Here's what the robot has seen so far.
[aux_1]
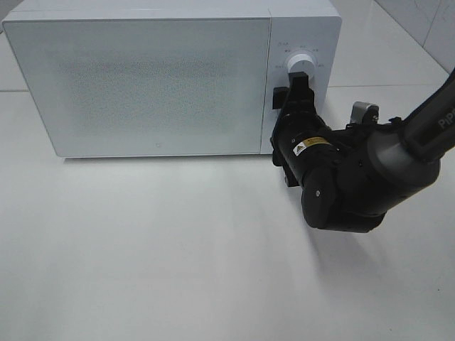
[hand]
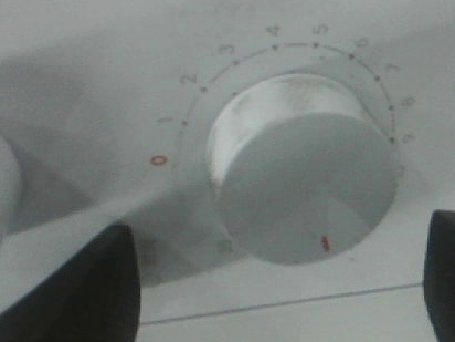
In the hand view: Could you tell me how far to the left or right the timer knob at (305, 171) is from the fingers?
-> 0.3 cm right
